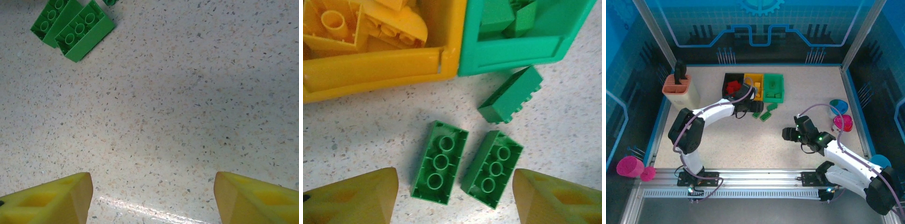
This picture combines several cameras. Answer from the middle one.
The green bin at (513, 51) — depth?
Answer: Around 16.0 cm.
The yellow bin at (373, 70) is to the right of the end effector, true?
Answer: No
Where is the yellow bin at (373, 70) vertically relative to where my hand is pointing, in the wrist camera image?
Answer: 4.1 cm up in the wrist view.
